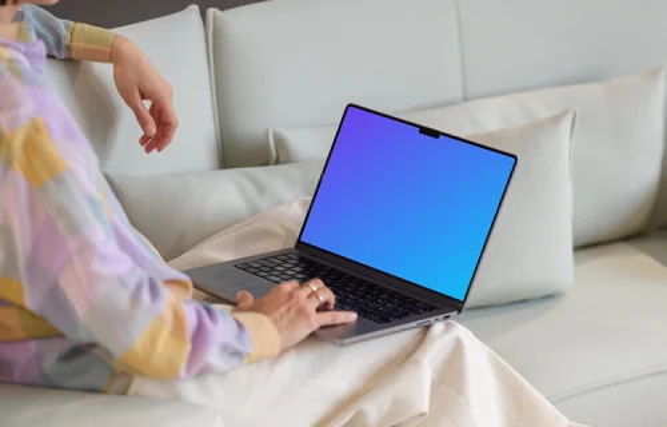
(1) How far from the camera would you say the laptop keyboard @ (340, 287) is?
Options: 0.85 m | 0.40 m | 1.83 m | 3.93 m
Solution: 1.83 m
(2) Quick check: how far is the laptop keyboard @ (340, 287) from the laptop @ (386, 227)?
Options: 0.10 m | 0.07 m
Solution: 0.10 m
